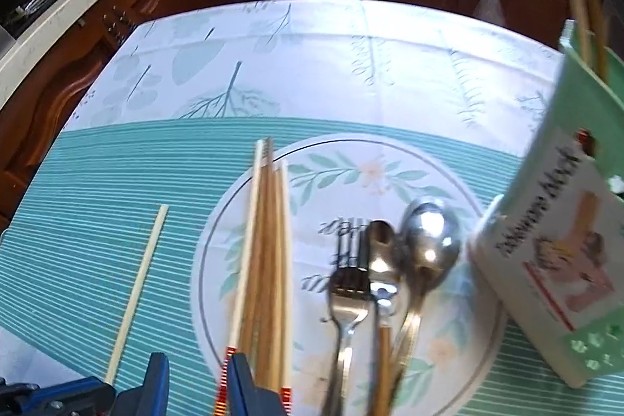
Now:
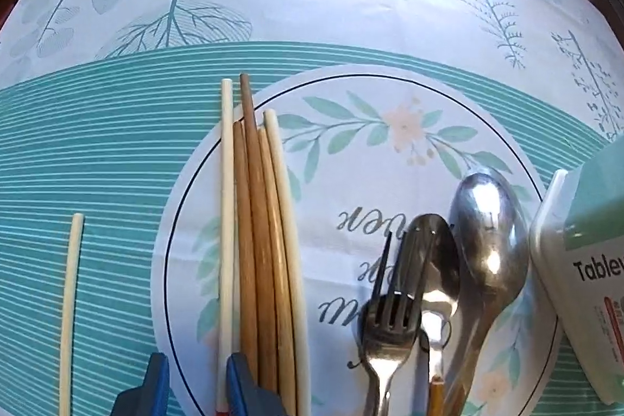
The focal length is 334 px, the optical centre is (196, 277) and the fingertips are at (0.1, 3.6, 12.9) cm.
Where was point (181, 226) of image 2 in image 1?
[219, 227]
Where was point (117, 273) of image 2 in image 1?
[169, 255]
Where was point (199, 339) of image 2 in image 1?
[220, 298]
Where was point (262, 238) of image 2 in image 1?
[269, 236]
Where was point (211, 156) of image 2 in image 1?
[244, 186]
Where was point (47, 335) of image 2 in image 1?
[108, 297]
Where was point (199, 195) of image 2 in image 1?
[233, 209]
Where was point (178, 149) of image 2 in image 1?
[223, 181]
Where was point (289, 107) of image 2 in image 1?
[296, 160]
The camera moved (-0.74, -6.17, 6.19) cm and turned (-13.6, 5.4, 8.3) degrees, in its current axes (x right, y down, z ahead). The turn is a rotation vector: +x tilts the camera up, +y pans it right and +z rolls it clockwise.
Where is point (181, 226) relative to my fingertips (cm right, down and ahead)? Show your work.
In image 1: (219, 227)
Lens distortion: small
Without the rotation = (219, 227) rotated by (13.6, -5.4, -8.3) degrees = (174, 141)
Disparity in y = 141 - 226 = -85 px
Pixels from centre = 141 - 277 = -136 px
Depth = (focal length · move down - pixels from centre · move ahead) / disparity = (334 · (-6.17) - (-136) · 6.19) / (-85) = (-2060.78 - (-841.84)) / (-85) = -1218.94 / (-85) = 14.3 cm
Right of the camera = (x - centre x) · depth / focal length = (181 - 196) · 14.3 / 334 = -0.6 cm
Down from the camera = (y - centre y) · depth / focal length = (226 - 277) · 14.3 / 334 = -2.2 cm
From the fingertips = (right, down, depth) - fingertips = (-0.6, -2.2, 14.3) - (0.1, 3.6, 12.9) = (-0.7, -5.8, 1.4) cm
Is that point where the fingertips would close? no
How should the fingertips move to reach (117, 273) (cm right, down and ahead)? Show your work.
In image 1: (169, 255)
Lens distortion: small
Without the rotation = (169, 255) rotated by (13.6, -5.4, -8.3) degrees = (126, 179)
Disparity in y = 179 - 273 = -94 px
Pixels from centre = 179 - 277 = -98 px
Depth = (focal length · move down - pixels from centre · move ahead) / disparity = (334 · (-6.17) - (-98) · 6.19) / (-94) = (-2060.78 - (-606.62)) / (-94) = -1454.16 / (-94) = 15.5 cm
Right of the camera = (x - centre x) · depth / focal length = (117 - 196) · 15.5 / 334 = -3.7 cm
Down from the camera = (y - centre y) · depth / focal length = (273 - 277) · 15.5 / 334 = -0.2 cm
From the fingertips = (right, down, depth) - fingertips = (-3.7, -0.2, 15.5) - (0.1, 3.6, 12.9) = (-3.8, -3.8, 2.6) cm
Is that point where the fingertips would close? no
